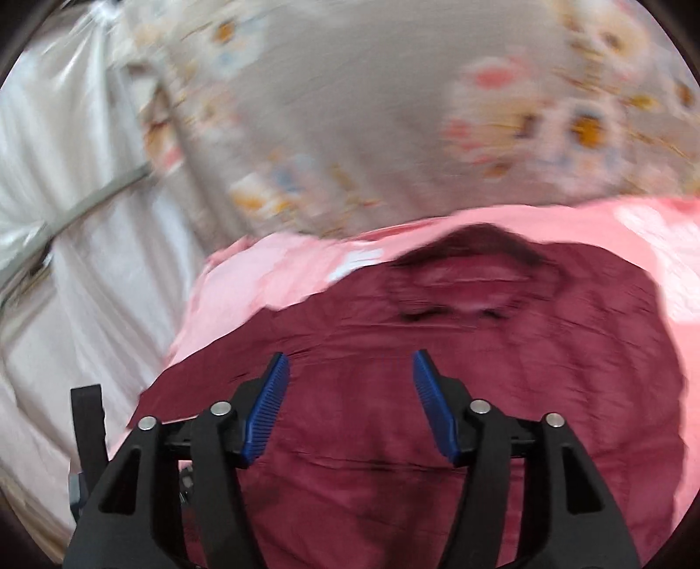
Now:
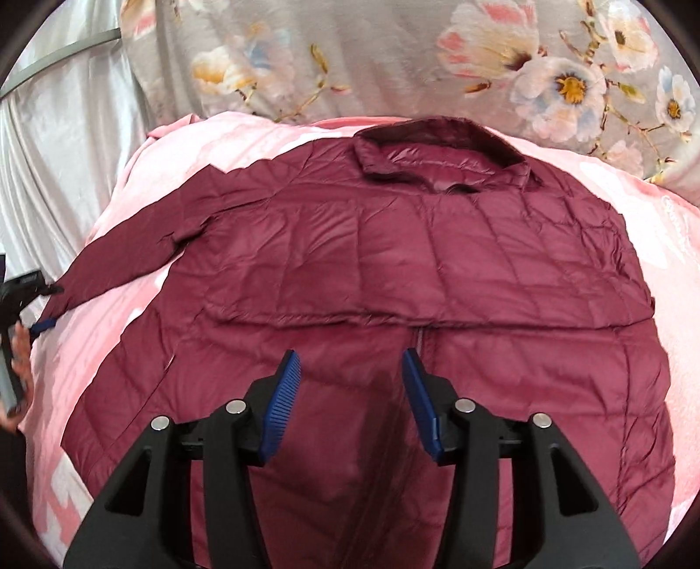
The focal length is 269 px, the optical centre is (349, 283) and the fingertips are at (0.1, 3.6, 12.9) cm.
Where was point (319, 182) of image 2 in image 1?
[363, 324]
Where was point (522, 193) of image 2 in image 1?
[546, 304]
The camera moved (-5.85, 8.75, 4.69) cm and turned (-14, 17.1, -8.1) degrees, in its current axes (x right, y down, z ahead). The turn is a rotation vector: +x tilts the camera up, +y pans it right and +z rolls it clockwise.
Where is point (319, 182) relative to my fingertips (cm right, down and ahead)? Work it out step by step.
In image 1: (363, 324)
Lens distortion: too large to triangulate
Estimated depth ≈ 32.4 cm
Right of the camera ≈ -3.8 cm
Down from the camera ≈ -12.9 cm
From the fingertips = (right, down, depth) - fingertips = (-3.8, -12.9, 32.4) - (0.1, 3.6, 12.9) = (-3.9, -16.5, 19.5) cm
Between the fingers? no
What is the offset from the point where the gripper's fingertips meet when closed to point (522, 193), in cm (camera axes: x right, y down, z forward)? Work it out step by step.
In image 1: (546, 304)
Lens distortion: noticeable, but triangulation still works here
Corrected for the turn = (546, 304) rotated by (14, -17.1, 8.1) degrees = (443, 258)
Disparity in x = 443 - 522 = -79 px
Pixels from centre = 443 - 349 = 94 px
Depth = (focal length · move right - pixels from centre · move ahead) / disparity = (269 · (-5.85) - 94 · 4.69) / (-79) = (-1573.65 - 440.86) / (-79) = -2014.51 / (-79) = 25.5 cm
Right of the camera ≈ 20.4 cm
Down from the camera ≈ -10.6 cm
From the fingertips = (right, down, depth) - fingertips = (20.4, -10.6, 25.5) - (0.1, 3.6, 12.9) = (20.3, -14.2, 12.6) cm
Between the fingers? no
